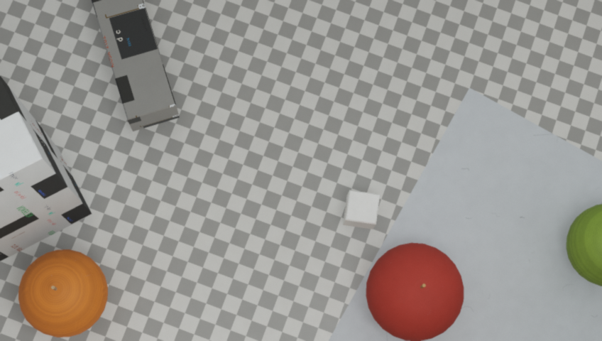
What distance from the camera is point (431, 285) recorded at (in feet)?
2.491

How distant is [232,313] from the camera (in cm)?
81.9

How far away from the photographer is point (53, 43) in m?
0.863

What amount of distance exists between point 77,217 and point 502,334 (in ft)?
1.186

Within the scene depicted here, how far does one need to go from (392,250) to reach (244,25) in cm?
24.1

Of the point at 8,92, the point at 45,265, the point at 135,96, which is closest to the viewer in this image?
the point at 8,92

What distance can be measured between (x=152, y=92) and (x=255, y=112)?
0.302 feet

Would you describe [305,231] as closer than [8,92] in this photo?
No

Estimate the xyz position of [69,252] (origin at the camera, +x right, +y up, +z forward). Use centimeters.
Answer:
(-18.0, -6.4, 77.8)

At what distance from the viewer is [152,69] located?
82.3 centimetres

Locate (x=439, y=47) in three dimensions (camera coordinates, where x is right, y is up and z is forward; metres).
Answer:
(0.122, 0.107, 0.877)

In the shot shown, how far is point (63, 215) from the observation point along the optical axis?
790 mm

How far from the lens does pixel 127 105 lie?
815 millimetres

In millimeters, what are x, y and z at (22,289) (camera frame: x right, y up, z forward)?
(-213, -91, 765)

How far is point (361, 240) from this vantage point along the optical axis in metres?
0.837

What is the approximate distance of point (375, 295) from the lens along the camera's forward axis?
77.2cm

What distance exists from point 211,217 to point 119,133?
0.349 ft

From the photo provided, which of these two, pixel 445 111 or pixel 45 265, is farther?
pixel 445 111

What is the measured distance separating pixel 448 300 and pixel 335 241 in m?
0.118

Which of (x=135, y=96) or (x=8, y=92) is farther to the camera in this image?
(x=135, y=96)

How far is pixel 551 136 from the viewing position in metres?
0.863

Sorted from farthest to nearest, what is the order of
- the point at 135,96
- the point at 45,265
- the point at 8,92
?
the point at 135,96
the point at 45,265
the point at 8,92

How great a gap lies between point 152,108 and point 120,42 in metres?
0.063
